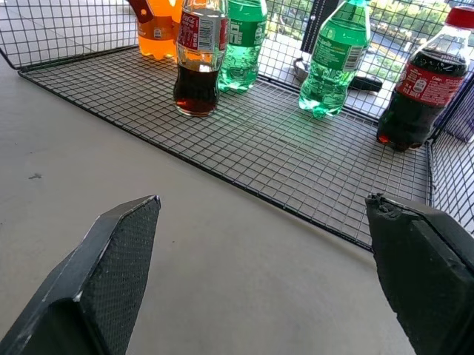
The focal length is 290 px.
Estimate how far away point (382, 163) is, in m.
0.334
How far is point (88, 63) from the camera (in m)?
0.406
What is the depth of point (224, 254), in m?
0.198
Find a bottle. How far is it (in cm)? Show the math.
Pixel: (343, 41)
Edges: (315, 48), (358, 66)
Size in the image = √((358 − 315)² + (66 − 48)²) = 47 px
True size ≈ 5.6 cm
Distance = focal length × true size / size in the image = 290 × 5.6 / 47 = 34.6 cm
